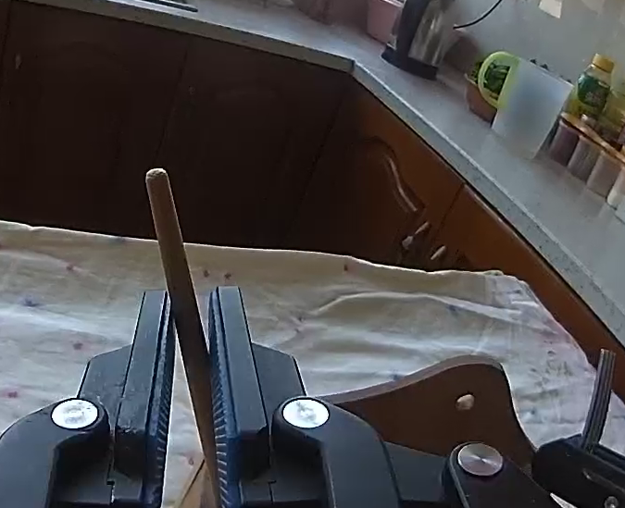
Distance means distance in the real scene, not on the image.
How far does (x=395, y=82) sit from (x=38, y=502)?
3.869 feet

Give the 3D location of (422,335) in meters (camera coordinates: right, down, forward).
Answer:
(0.103, 0.076, 0.521)

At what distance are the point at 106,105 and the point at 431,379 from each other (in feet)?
3.473

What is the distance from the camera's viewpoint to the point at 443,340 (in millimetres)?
529

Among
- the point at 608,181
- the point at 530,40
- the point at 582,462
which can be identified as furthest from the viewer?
the point at 530,40

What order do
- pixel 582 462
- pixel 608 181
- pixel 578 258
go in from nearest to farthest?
1. pixel 582 462
2. pixel 578 258
3. pixel 608 181

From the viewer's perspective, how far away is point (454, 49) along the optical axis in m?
1.681

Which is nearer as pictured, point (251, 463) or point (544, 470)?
point (251, 463)

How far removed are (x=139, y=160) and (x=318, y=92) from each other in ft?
1.373

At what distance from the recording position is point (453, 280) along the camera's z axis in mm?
592

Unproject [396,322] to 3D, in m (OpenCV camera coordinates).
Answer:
(0.078, 0.063, 0.517)

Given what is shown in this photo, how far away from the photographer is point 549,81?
0.988 meters

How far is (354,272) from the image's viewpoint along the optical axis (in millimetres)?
525

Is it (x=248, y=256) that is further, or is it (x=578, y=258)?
(x=578, y=258)

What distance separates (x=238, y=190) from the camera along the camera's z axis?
1306 millimetres

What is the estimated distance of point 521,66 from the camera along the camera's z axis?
988 mm

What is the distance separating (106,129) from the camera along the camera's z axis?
1106mm

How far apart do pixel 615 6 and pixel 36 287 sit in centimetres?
139.8

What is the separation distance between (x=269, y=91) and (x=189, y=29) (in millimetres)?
225

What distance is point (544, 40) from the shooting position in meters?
1.391

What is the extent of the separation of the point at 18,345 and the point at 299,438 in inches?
12.17

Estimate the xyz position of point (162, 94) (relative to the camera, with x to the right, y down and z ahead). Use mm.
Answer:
(-303, -324, 1104)

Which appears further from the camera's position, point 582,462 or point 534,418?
point 534,418
